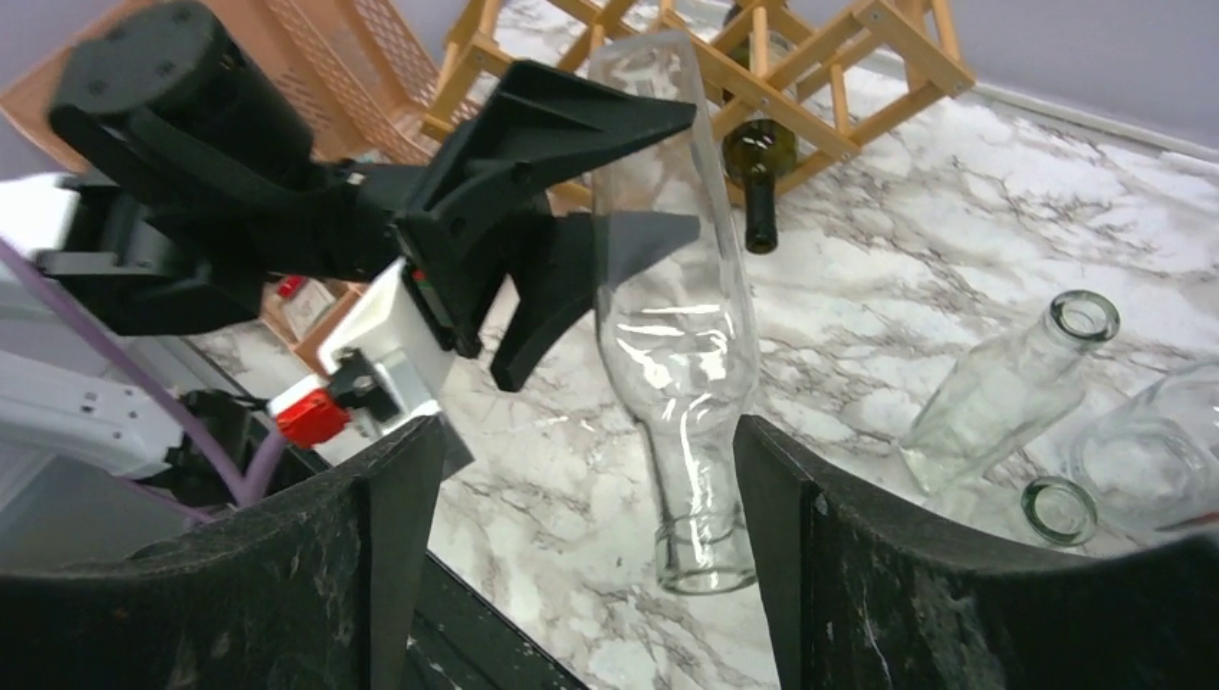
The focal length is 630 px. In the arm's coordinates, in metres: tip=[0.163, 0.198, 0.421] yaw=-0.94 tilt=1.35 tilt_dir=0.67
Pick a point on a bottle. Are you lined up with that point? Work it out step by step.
Bottle: at (1009, 391)
Where the gripper would land if lowered straight down: (696, 599)
Gap right in the picture ~ 0.194 m
Gap up in the picture ~ 0.087 m
Picture right, in the arm's axes = (cos(yaw), sin(yaw)) = (cos(-0.94), sin(-0.94)) = (0.590, -0.808)
Picture up, in the arm's axes = (-sin(yaw), cos(yaw)) = (0.808, 0.590)
Move = gap right * picture right + gap up * picture up = 0.194 * (0.590, -0.808) + 0.087 * (0.808, 0.590) = (0.185, -0.105) m
Target = tip + move = (0.163, 0.198) + (0.185, -0.105) = (0.348, 0.093) m
Length of the move = sqrt(0.185**2 + (-0.105)**2) = 0.213 m
Lined up (within 0.02 m)? 0.213 >= 0.02, so no
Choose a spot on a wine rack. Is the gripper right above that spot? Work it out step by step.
Wine rack: at (827, 43)
Where the gripper would land if lowered straight down: (696, 599)
Gap right in the picture ~ 0.136 m
Gap up in the picture ~ 0.375 m
Picture right, in the arm's axes = (cos(yaw), sin(yaw)) = (cos(-0.94), sin(-0.94)) = (0.590, -0.808)
Picture up, in the arm's axes = (-sin(yaw), cos(yaw)) = (0.808, 0.590)
Move = gap right * picture right + gap up * picture up = 0.136 * (0.590, -0.808) + 0.375 * (0.808, 0.590) = (0.383, 0.111) m
Target = tip + move = (0.163, 0.198) + (0.383, 0.111) = (0.546, 0.309) m
Length of the move = sqrt(0.383**2 + 0.111**2) = 0.399 m
Lined up (within 0.02 m)? 0.399 >= 0.02, so no
